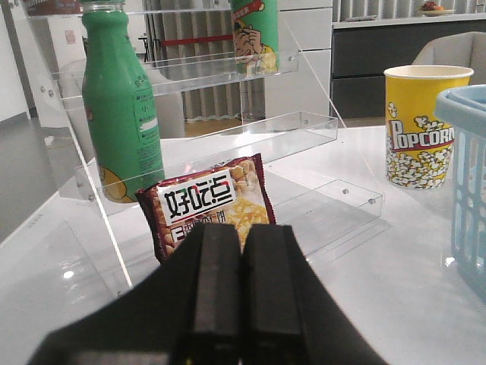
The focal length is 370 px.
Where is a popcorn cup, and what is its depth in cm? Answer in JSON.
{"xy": [421, 125], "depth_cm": 54.3}
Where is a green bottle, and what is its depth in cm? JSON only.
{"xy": [122, 103], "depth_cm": 34.7}
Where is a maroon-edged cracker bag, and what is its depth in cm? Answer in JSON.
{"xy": [209, 204], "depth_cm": 37.0}
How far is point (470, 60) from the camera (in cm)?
149.2
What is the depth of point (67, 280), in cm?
43.2
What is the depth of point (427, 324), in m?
0.339
